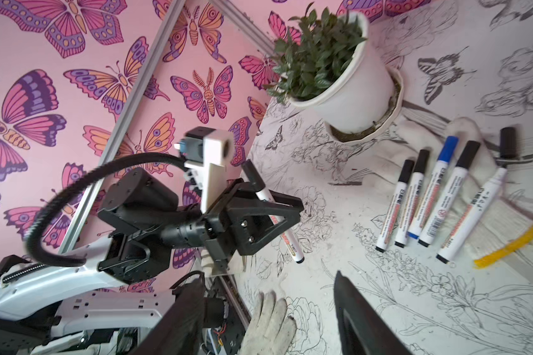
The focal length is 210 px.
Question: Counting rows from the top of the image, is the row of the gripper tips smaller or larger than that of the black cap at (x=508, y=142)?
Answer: larger

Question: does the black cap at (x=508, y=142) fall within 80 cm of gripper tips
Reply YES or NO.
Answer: YES

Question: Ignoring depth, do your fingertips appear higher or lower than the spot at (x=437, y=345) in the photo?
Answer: higher

